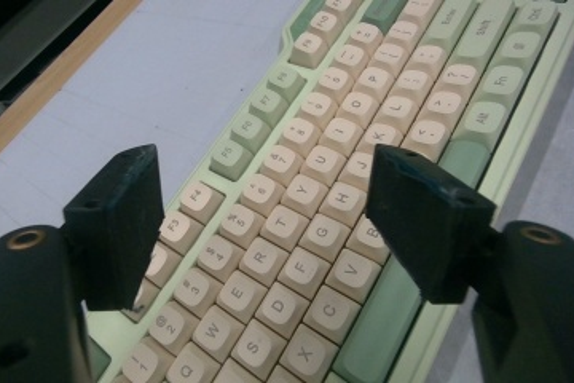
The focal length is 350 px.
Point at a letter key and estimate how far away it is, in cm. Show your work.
Location: (292, 240)
Edges: (274, 243), (293, 211)
Apparent size = √((293 − 274)² + (243 − 211)²) = 37 px
Actual size ≈ 1.7 cm
Depth = focal length × actual size / apparent size = 350 × 1.7 / 37 = 16.1 cm
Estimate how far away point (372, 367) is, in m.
0.126
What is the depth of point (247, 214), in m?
0.166
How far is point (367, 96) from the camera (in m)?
0.181
